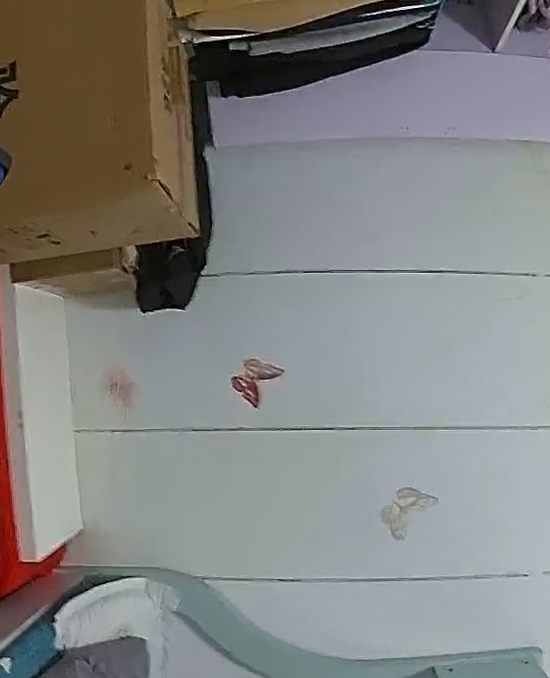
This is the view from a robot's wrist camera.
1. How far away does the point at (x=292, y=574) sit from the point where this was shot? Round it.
I'd estimate 1.5 metres.
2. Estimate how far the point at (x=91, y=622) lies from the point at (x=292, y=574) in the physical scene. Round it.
Somewhere around 0.5 metres.
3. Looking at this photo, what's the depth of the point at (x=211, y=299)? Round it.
It's 1.6 metres away.
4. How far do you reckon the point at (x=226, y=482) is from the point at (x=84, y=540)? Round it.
roughly 0.4 metres
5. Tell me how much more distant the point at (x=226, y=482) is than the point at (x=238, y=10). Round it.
0.4 metres behind.
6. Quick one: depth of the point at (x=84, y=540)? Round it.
The point at (x=84, y=540) sits about 1.5 metres away.
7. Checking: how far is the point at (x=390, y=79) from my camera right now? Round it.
Roughly 1.5 metres from the viewpoint.
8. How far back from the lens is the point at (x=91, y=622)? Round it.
Its depth is about 1.3 metres.
